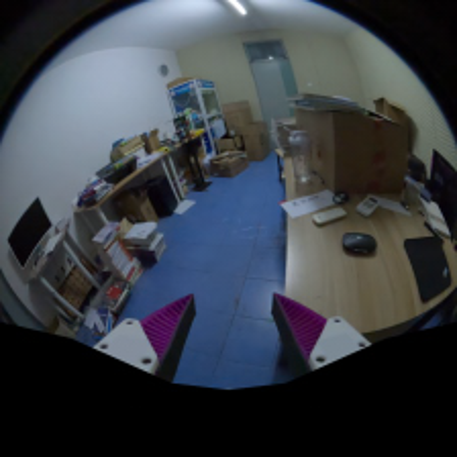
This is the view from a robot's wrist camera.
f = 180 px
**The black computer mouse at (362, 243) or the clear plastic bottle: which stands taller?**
clear plastic bottle

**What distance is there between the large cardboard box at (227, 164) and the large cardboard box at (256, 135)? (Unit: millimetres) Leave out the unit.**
818

